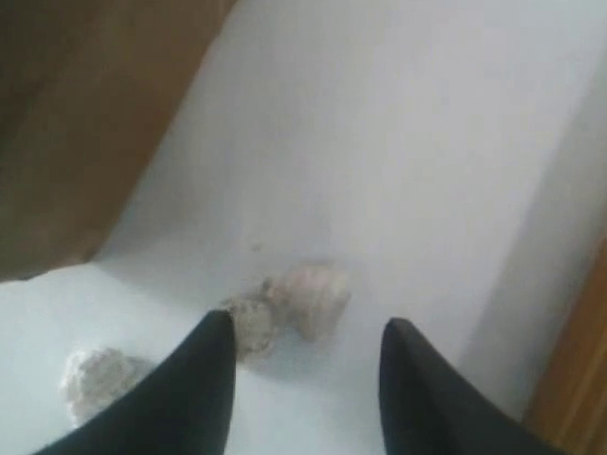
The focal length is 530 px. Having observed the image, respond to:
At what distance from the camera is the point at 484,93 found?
14.5 cm

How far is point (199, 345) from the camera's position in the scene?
0.331 feet

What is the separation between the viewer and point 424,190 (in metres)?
0.143

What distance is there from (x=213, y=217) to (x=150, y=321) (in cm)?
3.1

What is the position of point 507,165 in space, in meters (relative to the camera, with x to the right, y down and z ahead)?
(0.055, -0.017, 0.144)

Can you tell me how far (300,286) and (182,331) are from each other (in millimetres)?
32

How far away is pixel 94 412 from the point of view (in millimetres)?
134

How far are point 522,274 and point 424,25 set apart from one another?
0.072 meters

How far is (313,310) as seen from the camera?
13.9 cm

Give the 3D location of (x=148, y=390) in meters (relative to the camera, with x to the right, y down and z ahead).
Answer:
(-0.024, 0.025, 0.084)

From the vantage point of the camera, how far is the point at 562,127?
145mm

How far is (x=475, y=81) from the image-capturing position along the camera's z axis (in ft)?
0.477

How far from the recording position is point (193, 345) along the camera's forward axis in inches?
3.94

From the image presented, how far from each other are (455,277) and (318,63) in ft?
0.223

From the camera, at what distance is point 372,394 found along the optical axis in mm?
139

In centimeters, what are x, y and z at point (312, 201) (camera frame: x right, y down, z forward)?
(0.2, -0.7, 14.2)

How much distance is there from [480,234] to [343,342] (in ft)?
0.152

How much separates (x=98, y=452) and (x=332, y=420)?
0.081m
